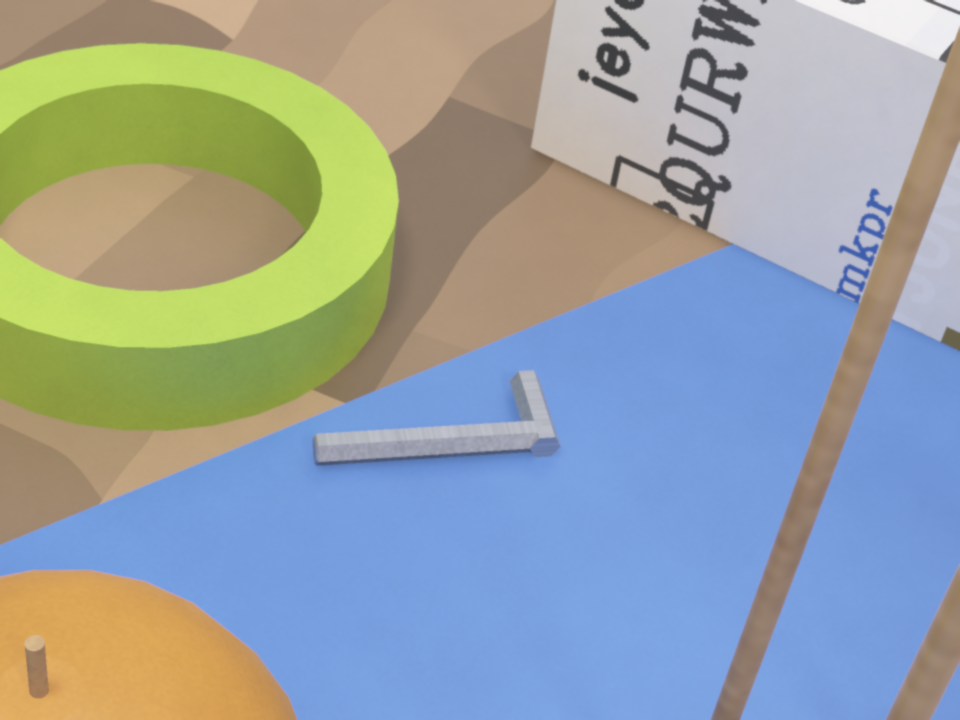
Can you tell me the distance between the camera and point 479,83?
47.2 centimetres

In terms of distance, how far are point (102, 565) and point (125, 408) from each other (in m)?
0.038

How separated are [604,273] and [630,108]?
0.043 m

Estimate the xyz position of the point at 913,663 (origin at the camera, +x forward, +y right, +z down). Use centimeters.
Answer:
(19.1, 4.8, 3.4)

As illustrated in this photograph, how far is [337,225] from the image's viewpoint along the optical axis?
1.251 ft

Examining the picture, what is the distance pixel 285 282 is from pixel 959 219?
0.154 m

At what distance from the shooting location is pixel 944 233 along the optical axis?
395mm

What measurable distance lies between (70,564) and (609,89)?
0.181 metres

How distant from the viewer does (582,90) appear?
1.413 ft

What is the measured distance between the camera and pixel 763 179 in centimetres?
41.5

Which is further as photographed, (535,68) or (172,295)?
(535,68)

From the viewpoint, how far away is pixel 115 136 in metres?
0.420

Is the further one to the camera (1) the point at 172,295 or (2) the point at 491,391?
(2) the point at 491,391

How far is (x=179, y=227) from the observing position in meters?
0.412

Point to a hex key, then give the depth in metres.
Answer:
(451, 438), 0.361 metres

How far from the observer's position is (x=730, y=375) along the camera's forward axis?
395mm

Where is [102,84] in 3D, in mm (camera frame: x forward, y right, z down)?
(409, -90, -66)

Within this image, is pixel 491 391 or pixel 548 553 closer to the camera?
pixel 548 553
